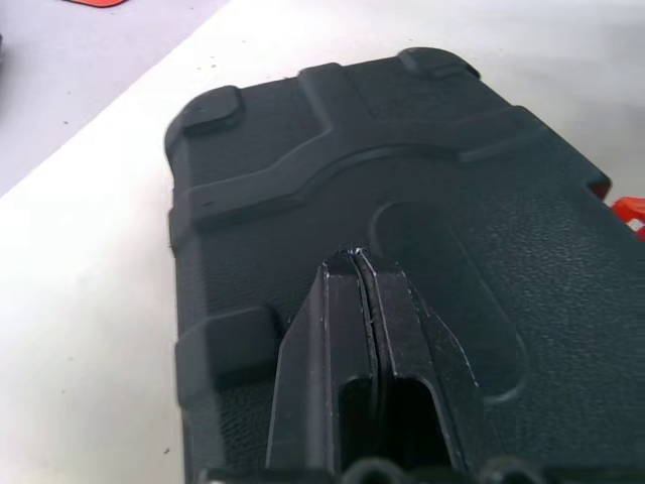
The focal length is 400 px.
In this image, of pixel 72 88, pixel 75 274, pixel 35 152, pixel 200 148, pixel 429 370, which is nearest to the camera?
pixel 429 370

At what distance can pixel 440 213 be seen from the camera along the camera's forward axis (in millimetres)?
120

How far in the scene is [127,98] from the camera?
0.900ft

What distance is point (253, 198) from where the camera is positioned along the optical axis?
0.410 feet

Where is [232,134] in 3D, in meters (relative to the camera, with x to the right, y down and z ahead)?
(-0.034, -0.042, 0.150)

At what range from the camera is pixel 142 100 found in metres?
0.271

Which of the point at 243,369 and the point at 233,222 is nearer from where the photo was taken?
the point at 243,369

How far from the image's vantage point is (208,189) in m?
0.130

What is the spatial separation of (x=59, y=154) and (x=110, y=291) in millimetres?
121

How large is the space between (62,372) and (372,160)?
0.449 feet

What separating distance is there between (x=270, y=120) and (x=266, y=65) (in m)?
0.167

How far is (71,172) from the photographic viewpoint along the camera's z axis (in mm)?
225

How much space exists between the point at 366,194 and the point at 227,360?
0.208ft

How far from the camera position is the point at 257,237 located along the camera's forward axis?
118 mm

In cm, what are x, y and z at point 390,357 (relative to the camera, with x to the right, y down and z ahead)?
(1.0, 1.7, 6.0)

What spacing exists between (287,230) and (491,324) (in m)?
0.061

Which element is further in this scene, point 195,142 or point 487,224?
point 195,142

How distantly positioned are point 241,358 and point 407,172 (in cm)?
7.6

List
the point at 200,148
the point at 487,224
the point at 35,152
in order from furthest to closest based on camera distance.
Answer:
the point at 35,152 → the point at 200,148 → the point at 487,224

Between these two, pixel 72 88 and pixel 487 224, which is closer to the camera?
pixel 487 224

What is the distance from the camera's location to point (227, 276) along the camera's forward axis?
111mm

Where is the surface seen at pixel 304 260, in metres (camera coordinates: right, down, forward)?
(-0.005, 0.004, 0.111)

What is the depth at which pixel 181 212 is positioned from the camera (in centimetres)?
13.0
